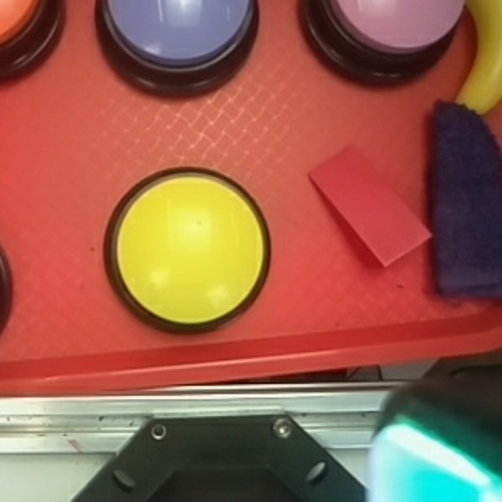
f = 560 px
To list the small flat red block at x=371, y=202 after the yellow button at x=186, y=246 when naming things across the image from one edge to the other, which edge, right or left, do you begin at? left
Which direction, right or left, would a camera pan that heads away from the small flat red block at x=371, y=202? left
